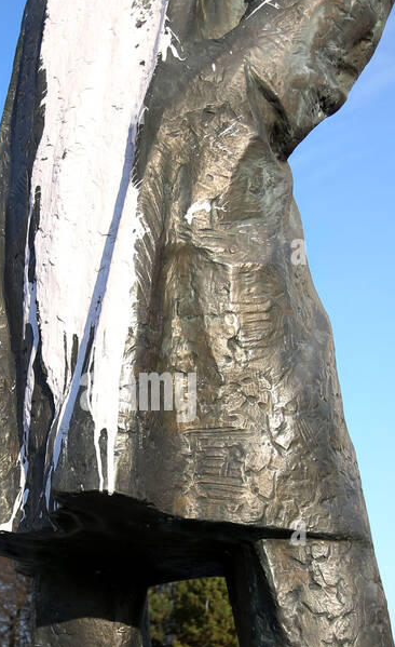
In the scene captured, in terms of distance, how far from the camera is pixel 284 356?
2031mm

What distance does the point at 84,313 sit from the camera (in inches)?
82.1

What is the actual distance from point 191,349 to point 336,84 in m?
0.71

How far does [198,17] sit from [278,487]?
3.82 feet

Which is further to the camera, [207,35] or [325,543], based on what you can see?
[207,35]

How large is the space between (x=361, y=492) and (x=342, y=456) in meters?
0.09

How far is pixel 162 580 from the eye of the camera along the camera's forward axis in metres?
2.50

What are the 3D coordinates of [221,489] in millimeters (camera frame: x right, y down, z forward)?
(50, 339, 1881)

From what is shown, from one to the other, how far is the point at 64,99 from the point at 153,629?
26.3 meters

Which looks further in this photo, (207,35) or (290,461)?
(207,35)

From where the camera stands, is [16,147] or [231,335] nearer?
[231,335]

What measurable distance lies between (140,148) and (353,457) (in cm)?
83

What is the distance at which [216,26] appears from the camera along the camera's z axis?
8.09ft

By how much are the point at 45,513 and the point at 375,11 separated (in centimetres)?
137

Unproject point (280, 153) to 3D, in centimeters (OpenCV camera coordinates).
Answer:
(19, -38, 223)

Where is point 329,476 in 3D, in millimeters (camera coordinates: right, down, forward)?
(283, 330, 1996)

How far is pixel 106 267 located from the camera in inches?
80.2

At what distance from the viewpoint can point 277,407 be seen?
1980 mm

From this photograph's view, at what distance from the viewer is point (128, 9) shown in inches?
92.1

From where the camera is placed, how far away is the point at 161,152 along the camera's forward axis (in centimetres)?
208

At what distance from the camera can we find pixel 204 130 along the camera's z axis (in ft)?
6.89
